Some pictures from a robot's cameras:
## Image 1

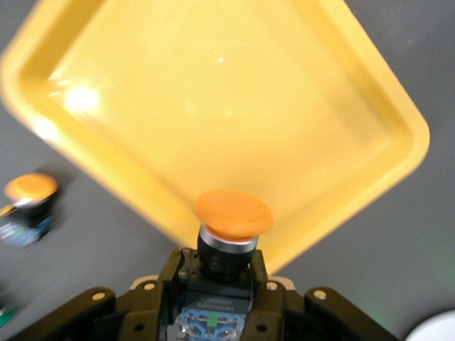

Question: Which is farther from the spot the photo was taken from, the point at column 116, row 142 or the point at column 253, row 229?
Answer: point at column 116, row 142

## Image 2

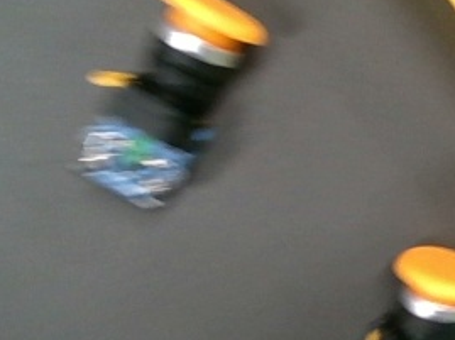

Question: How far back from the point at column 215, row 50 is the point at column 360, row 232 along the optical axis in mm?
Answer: 36

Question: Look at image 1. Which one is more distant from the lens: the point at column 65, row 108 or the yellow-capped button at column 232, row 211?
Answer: point at column 65, row 108

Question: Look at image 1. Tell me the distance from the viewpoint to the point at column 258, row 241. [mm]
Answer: 343

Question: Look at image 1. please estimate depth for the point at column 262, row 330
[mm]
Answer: 84

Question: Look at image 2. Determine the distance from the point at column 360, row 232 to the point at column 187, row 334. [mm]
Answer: 88

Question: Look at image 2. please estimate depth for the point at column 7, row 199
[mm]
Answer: 286

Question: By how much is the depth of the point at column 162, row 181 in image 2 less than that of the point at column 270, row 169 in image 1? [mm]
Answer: 53

